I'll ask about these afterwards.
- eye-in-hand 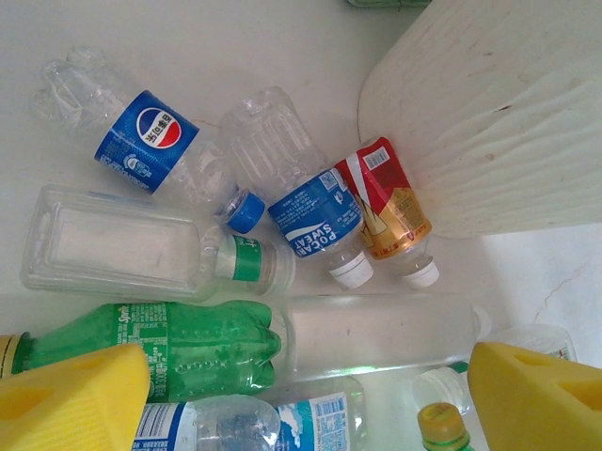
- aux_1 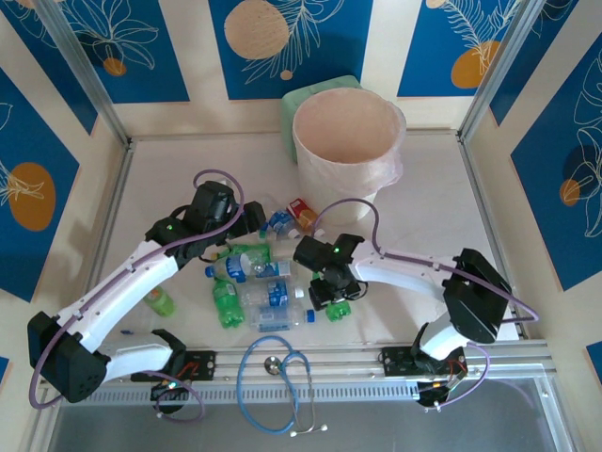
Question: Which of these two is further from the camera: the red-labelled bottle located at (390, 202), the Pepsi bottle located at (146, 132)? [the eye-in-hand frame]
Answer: red-labelled bottle

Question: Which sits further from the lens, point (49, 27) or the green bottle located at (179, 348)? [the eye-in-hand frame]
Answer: point (49, 27)

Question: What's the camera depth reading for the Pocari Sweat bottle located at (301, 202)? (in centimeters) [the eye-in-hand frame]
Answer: 26.0

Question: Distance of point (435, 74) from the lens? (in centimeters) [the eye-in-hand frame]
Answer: 26.5

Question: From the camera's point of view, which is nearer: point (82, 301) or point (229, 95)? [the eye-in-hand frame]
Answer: point (82, 301)

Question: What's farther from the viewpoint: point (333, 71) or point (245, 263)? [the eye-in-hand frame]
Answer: point (333, 71)

